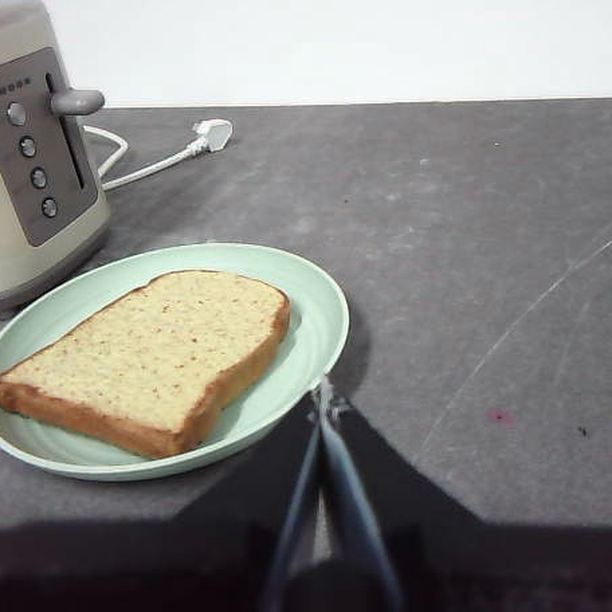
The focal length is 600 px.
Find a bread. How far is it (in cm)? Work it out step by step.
Position in the image: (152, 359)
Opposite edges: (66, 430), (282, 293)
Span in pixels = √((282 - 66)² + (430 - 293)²) = 256 px
Real span ≈ 13.6 cm
Depth = focal length × real span / span in pixels = 600 × 13.6 / 256 = 31.9 cm
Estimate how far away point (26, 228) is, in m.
0.39
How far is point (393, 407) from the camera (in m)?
0.30
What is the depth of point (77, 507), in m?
0.27
